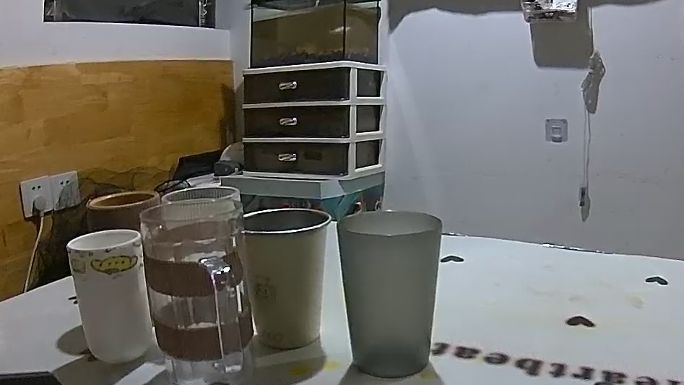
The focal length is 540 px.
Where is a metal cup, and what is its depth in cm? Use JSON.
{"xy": [287, 284], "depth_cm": 40.9}
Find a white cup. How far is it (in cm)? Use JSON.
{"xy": [110, 293], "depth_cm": 36.2}
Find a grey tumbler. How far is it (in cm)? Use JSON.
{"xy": [388, 301], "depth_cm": 37.1}
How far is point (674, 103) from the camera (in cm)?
110.6
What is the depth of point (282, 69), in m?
1.260
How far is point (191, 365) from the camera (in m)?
0.348
